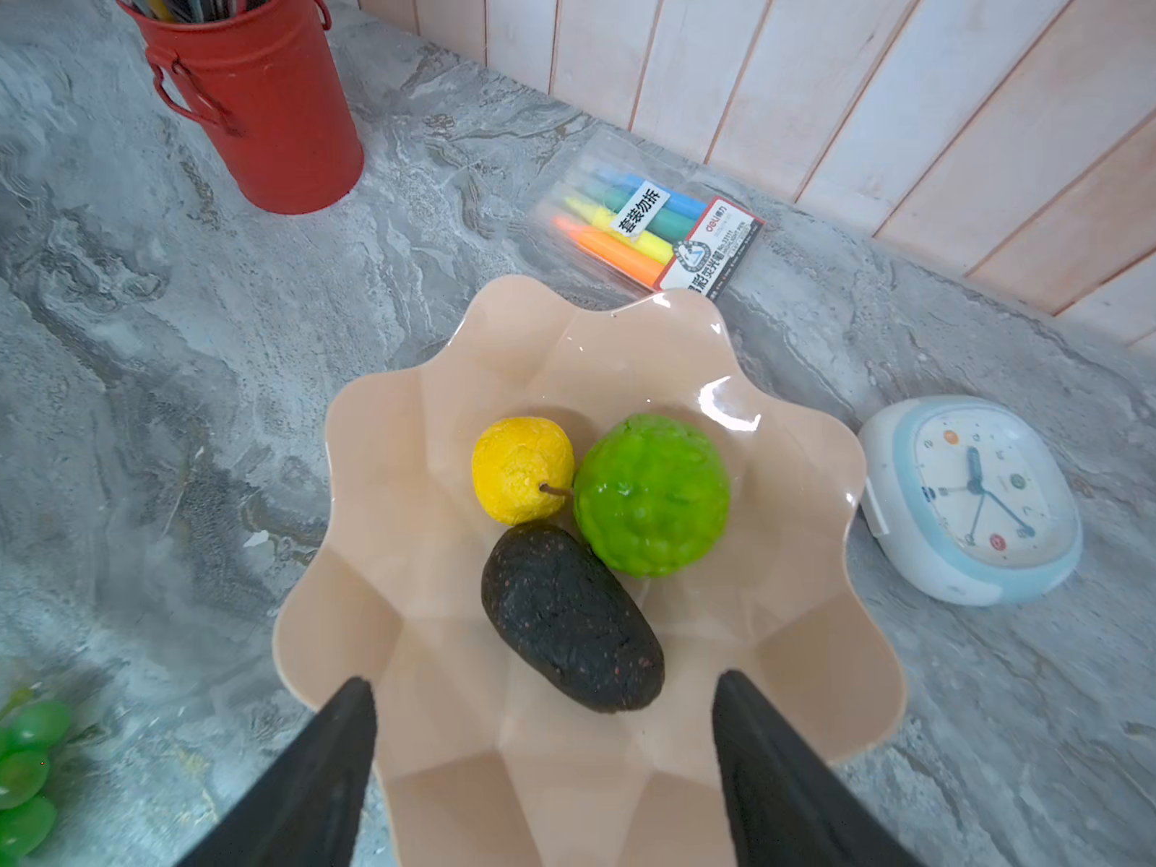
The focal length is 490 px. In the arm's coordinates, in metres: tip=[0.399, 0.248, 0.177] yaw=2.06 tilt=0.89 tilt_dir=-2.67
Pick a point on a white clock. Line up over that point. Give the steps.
White clock: at (970, 513)
Where the gripper would land: (528, 676)
Error right in the picture ≈ 0.228 m
Error up in the picture ≈ 0.069 m
Picture right, in the arm's axes = (cos(yaw), sin(yaw)) = (cos(2.06), sin(2.06)) = (-0.470, 0.883)
Picture up, in the arm's axes = (-sin(yaw), cos(yaw)) = (-0.883, -0.470)
Move = error right × picture right + error up × picture up = 0.228 × (-0.470, 0.883) + 0.069 × (-0.883, -0.470) = (-0.168, 0.169) m
Target = tip + move = (0.399, 0.248) + (-0.168, 0.169) = (0.231, 0.417) m
Length of the move = √((-0.168)² + 0.169²) = 0.238 m
Lined up to begin with (within 0.02 m)? 0.238 ≥ 0.02, so no
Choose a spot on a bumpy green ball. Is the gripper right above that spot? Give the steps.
Bumpy green ball: at (652, 485)
Where the gripper would land: (528, 676)
Error right in the picture ≈ 0.050 m
Error up in the picture ≈ 0.067 m
Picture right, in the arm's axes = (cos(yaw), sin(yaw)) = (cos(2.06), sin(2.06)) = (-0.470, 0.883)
Picture up, in the arm's axes = (-sin(yaw), cos(yaw)) = (-0.883, -0.470)
Move = error right × picture right + error up × picture up = 0.050 × (-0.470, 0.883) + 0.067 × (-0.883, -0.470) = (-0.083, 0.013) m
Target = tip + move = (0.399, 0.248) + (-0.083, 0.013) = (0.316, 0.261) m
Length of the move = √((-0.083)² + 0.013²) = 0.084 m
Lined up (within 0.02 m)? 0.084 ≥ 0.02, so no
